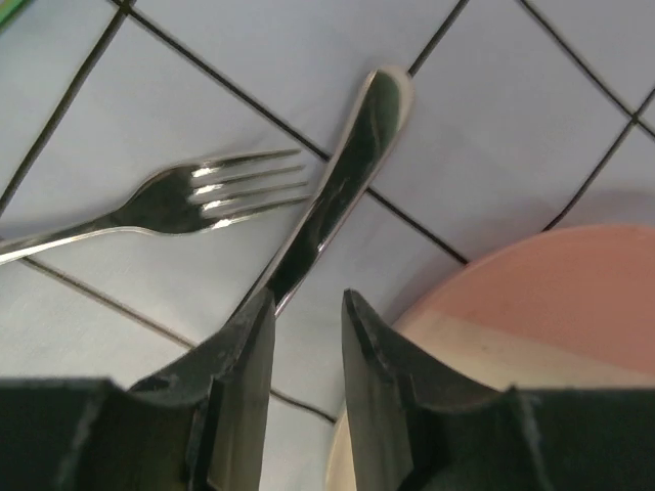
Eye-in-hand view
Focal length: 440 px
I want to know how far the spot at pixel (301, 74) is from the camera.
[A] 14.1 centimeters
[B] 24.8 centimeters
[A]
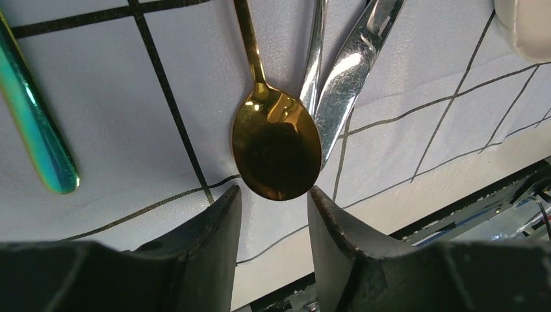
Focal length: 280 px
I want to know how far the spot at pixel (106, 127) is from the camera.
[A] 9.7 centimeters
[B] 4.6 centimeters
[A]
